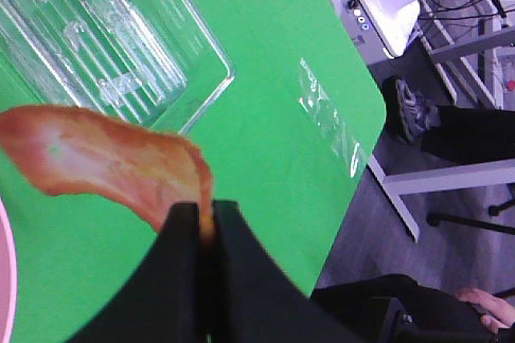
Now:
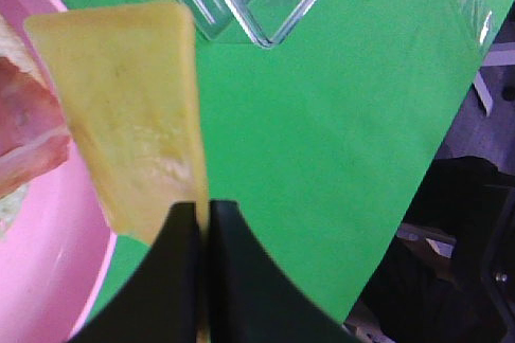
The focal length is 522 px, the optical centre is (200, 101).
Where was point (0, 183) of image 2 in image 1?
out of view
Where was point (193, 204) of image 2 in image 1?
on the gripper
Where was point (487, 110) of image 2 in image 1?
[415, 236]
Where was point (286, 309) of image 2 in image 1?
on the gripper
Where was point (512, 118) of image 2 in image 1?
[441, 243]
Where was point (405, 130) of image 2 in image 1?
[289, 247]
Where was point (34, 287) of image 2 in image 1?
out of view
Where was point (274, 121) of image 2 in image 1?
hidden
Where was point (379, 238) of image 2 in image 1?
out of view
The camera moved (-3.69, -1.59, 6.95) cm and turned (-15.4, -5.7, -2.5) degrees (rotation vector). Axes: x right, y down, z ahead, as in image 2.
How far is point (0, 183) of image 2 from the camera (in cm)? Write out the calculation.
Same point in image 1: out of view, so can't triangulate
Depth by eye ≈ 19.9 cm
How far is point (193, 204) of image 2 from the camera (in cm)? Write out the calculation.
Same point in image 1: it moves with the camera, so can't triangulate
Depth by eye ≈ 11.5 cm
